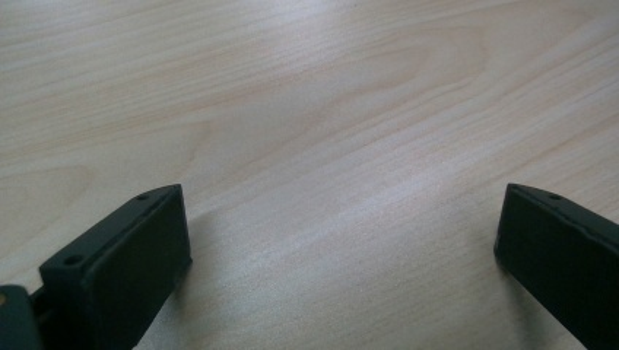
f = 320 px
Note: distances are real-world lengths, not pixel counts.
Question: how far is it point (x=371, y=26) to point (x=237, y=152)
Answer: 0.090 m.

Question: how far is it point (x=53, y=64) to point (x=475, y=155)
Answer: 0.179 m.

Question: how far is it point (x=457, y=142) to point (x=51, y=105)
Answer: 0.162 m.

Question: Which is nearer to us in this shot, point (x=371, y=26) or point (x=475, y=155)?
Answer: Point (x=475, y=155).

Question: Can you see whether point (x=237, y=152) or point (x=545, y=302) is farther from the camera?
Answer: Point (x=237, y=152).

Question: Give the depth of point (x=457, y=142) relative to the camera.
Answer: 0.125 m.

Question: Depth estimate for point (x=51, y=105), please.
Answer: 0.126 m.

